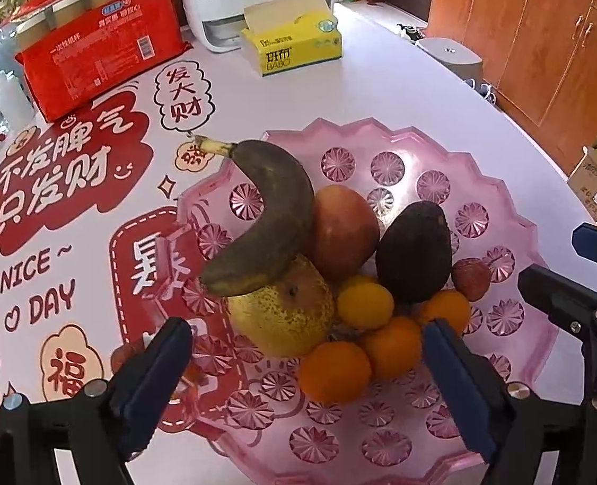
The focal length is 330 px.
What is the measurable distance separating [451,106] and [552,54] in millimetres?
1416

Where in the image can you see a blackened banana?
(274, 215)

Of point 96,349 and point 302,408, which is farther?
point 96,349

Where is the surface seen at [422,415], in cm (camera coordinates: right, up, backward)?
(7.7, -11.0, -17.4)

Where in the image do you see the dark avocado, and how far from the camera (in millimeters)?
(415, 252), 196 millimeters

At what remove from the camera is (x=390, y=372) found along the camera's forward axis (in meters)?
0.188

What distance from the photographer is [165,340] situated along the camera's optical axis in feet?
0.316

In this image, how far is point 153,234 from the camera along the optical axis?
11.58 inches

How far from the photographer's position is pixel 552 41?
0.981 m

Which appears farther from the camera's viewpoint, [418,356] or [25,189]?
[25,189]

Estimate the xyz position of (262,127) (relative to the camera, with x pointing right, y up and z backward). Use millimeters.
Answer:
(-43, 135, -366)

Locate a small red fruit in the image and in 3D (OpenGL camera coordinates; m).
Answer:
(471, 278), at (0.119, -0.025, -0.201)

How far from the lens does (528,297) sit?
0.114m

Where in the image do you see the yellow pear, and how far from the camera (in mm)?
[282,313], 179 mm

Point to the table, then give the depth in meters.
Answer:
(385, 88), 0.405 meters

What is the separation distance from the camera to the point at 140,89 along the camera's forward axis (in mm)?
442

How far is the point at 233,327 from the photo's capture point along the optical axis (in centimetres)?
21.8

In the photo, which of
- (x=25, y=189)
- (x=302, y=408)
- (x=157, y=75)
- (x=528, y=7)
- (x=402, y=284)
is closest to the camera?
(x=302, y=408)

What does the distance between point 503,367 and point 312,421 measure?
12.8 centimetres

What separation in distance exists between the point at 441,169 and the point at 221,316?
208mm

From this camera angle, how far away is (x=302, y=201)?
19.4 cm

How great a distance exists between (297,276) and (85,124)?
44.6 cm

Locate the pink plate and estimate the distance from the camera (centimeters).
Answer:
(512, 215), 21.2 centimeters
